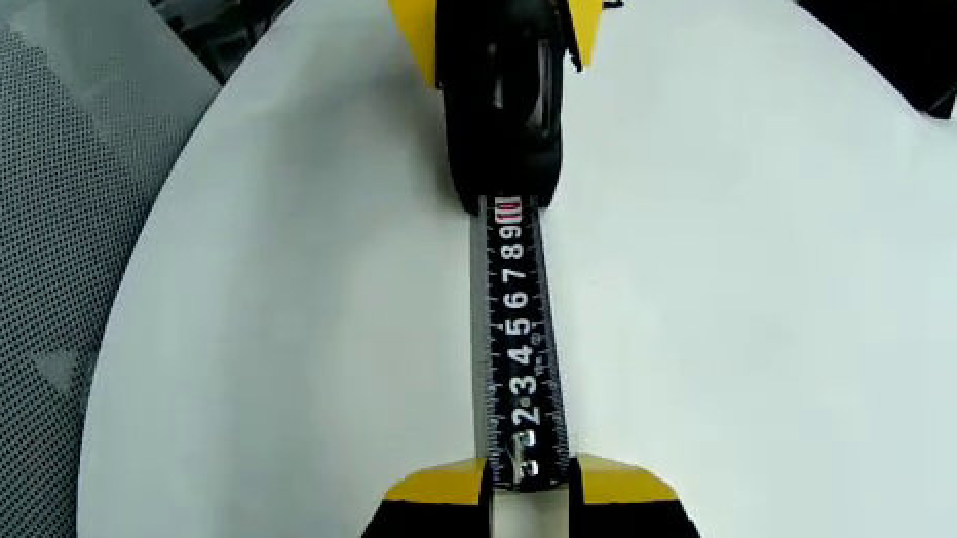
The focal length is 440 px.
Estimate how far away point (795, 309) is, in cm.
15.5
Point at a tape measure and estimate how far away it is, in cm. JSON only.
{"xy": [528, 450], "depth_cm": 11.8}
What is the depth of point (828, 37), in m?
0.326
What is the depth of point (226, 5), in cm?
90.0
